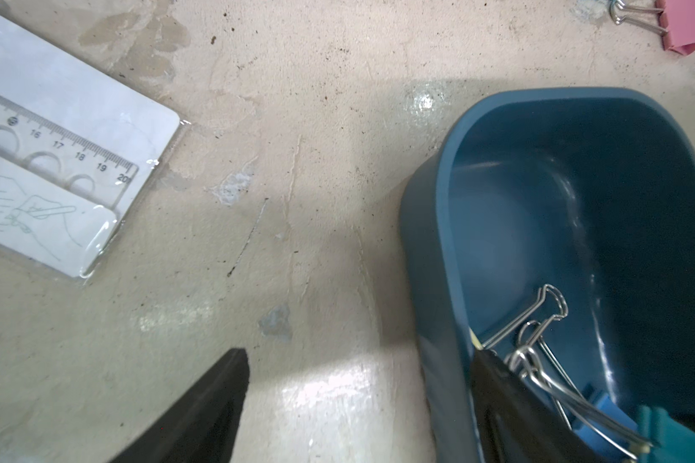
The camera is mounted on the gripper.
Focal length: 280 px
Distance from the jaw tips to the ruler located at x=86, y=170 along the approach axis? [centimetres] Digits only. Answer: 5.5
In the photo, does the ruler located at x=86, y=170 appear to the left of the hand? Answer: Yes
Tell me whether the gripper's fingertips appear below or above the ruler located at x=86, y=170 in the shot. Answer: Below
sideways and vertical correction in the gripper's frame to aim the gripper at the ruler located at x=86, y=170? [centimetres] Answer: 12.2 left, 4.4 up
